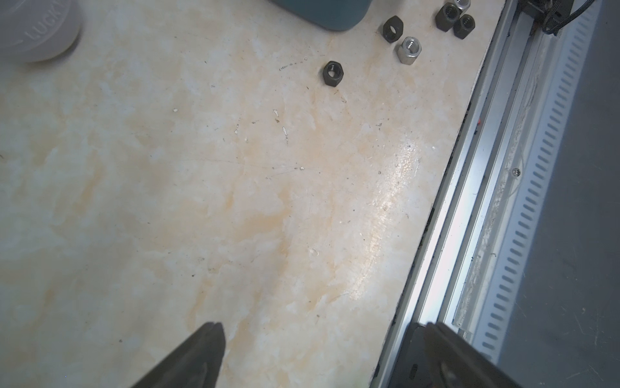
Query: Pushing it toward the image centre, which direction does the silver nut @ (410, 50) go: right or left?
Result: Left.
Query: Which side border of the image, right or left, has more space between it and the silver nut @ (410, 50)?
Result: Left.
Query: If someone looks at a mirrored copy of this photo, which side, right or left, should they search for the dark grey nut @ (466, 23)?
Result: Left.
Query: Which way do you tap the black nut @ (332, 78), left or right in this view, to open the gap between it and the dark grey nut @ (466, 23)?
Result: Left.
